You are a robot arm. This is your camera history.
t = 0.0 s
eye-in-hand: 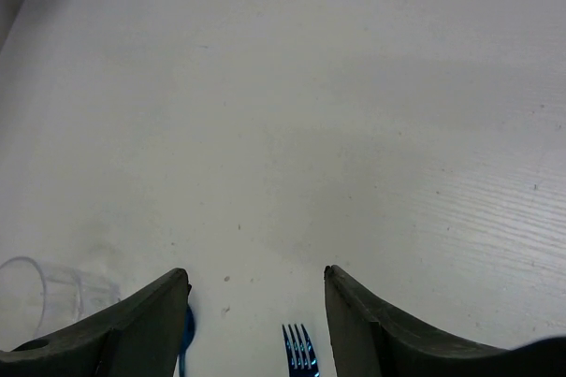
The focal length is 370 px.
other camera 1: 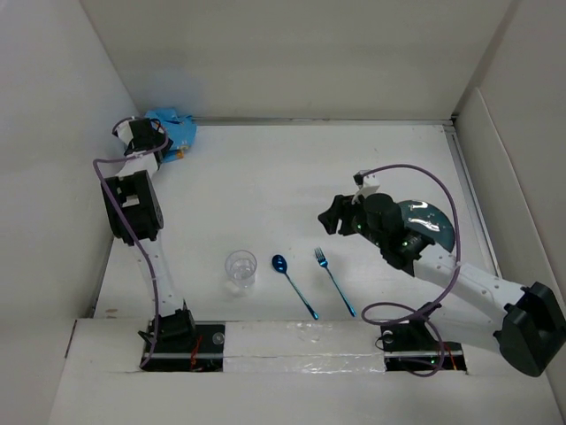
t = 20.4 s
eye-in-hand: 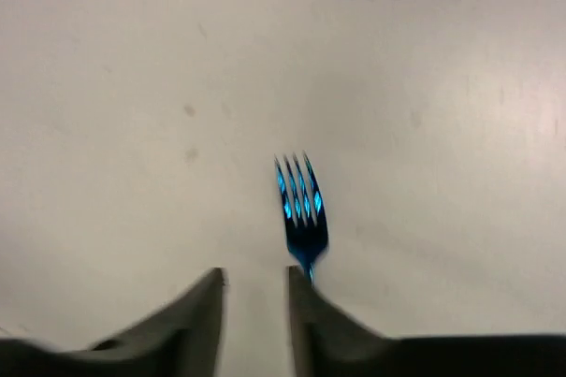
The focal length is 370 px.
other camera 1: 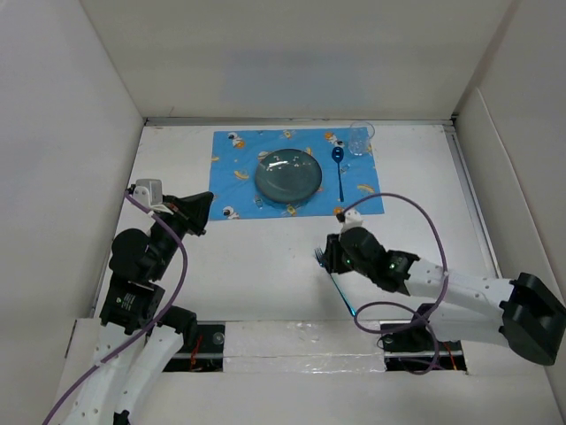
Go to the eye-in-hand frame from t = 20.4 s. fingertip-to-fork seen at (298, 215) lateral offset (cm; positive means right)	+2.2
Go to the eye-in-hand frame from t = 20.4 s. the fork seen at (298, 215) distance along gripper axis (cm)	5.6
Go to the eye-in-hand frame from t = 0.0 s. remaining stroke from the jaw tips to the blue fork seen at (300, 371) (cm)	1.4
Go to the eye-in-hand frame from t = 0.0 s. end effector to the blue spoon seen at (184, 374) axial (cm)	2.7
